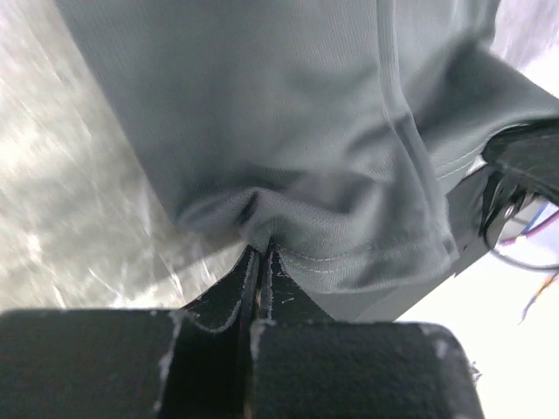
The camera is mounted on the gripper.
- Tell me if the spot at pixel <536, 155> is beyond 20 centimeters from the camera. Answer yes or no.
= No
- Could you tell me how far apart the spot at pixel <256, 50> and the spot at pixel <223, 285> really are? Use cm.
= 8.0
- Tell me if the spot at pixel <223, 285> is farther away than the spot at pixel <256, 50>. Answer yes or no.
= No
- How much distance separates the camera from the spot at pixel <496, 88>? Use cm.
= 16.1
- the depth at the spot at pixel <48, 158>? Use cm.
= 10.2
